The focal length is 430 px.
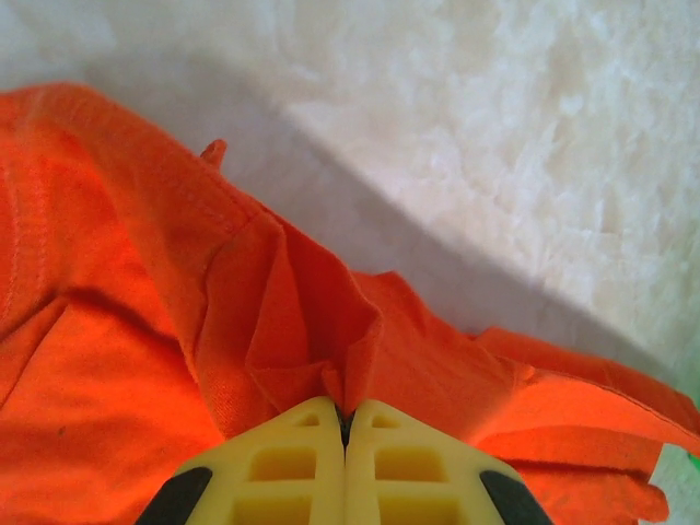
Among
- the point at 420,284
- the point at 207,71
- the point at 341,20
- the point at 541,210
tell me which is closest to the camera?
the point at 207,71

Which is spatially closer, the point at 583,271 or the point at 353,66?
the point at 353,66

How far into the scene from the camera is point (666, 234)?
38.5 centimetres

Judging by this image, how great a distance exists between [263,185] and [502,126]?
6.22 inches

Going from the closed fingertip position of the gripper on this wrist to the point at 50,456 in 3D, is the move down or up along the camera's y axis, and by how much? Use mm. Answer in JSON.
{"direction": "down", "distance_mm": 40}

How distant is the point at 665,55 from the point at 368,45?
10.74 inches

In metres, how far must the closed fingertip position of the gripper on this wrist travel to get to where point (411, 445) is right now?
0.025

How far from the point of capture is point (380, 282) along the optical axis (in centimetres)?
23.5

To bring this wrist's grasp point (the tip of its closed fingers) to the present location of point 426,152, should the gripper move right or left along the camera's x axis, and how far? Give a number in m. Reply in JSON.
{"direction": "right", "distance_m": 0.046}

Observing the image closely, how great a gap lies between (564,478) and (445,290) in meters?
0.222

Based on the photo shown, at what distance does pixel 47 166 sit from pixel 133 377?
88 millimetres

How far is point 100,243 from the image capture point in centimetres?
16.8

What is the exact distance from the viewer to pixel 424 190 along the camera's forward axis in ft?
0.806

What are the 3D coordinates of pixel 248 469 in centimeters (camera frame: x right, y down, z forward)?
(-1.5, 3.2, 6.7)

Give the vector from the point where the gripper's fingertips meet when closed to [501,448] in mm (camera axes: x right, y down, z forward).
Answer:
(115, 100, 219)

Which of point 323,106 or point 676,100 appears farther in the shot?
point 676,100

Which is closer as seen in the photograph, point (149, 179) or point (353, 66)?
point (149, 179)

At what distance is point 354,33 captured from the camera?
208 millimetres

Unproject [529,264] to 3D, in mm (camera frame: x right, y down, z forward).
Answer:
(132, -1, 301)

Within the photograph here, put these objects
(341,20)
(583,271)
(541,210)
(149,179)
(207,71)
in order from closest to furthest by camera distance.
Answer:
(149,179) < (207,71) < (341,20) < (541,210) < (583,271)

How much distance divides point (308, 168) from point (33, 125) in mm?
110

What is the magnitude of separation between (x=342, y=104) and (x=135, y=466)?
19.1 centimetres

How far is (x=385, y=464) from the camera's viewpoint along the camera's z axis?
7.2 centimetres

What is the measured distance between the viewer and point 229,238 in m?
0.149

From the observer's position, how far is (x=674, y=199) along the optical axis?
14.93 inches

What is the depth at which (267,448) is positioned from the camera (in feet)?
0.234

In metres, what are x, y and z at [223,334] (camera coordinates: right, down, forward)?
(-0.039, 0.022, 0.140)
